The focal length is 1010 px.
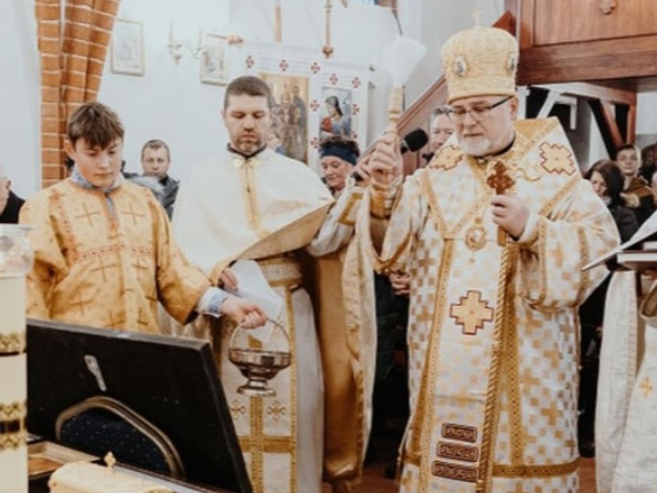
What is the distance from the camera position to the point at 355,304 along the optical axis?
389cm

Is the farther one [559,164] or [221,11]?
[221,11]

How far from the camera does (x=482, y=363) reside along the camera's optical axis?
3.68m

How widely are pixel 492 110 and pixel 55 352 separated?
6.69 feet

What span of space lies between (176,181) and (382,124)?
15.3 ft

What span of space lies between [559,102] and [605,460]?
971 cm

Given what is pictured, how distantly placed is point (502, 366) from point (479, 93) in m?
0.99

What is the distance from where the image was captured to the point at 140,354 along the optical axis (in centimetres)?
212

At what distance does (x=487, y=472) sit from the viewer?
3.63m

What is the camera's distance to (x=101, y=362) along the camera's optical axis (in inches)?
87.7

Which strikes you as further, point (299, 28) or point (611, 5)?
point (299, 28)

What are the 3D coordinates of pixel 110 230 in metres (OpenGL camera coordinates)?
(-0.73, 0.05, -3.35)

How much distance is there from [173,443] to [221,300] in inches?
48.0

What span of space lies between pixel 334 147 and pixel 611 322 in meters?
2.75

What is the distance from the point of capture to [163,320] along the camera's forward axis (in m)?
3.83

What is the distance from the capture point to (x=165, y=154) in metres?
8.63

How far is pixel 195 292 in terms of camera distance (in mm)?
3512

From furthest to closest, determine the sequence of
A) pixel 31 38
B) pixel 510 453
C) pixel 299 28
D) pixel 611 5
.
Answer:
pixel 299 28
pixel 611 5
pixel 31 38
pixel 510 453

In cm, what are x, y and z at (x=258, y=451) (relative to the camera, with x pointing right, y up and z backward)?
(-26, -77, -377)

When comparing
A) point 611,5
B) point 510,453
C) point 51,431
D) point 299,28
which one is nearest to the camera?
point 51,431

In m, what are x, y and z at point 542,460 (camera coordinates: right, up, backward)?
(0.75, -0.76, -3.64)

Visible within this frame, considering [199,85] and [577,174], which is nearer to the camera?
[577,174]

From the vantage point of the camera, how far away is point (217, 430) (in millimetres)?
2152
